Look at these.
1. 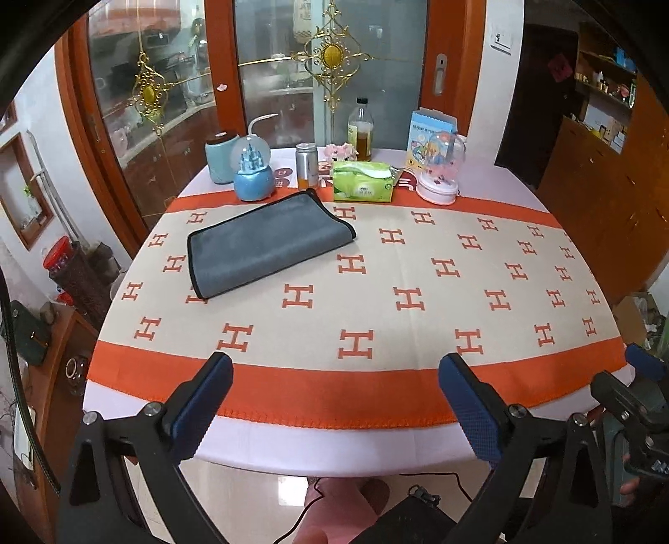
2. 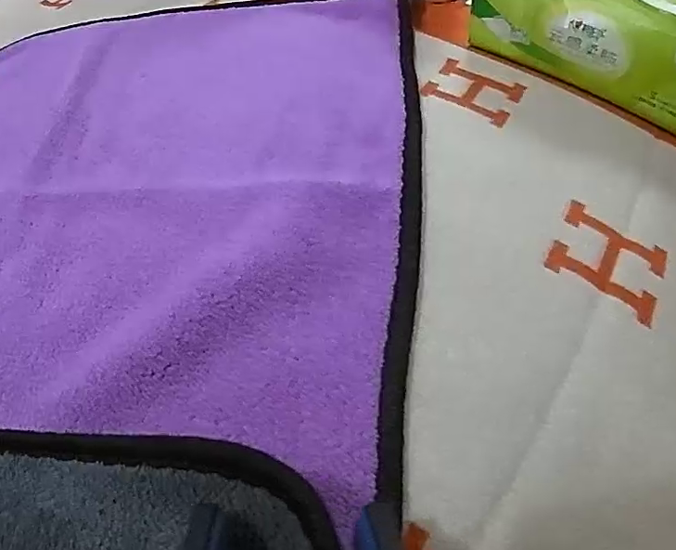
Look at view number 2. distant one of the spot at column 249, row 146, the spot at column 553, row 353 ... The spot at column 249, row 146
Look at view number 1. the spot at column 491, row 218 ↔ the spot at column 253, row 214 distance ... 57.3 cm
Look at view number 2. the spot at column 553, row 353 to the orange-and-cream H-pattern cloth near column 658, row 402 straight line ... 4.0 cm
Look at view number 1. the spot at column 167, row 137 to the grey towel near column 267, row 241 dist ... 81.8 cm
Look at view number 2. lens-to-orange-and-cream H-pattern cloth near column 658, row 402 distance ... 16.0 cm
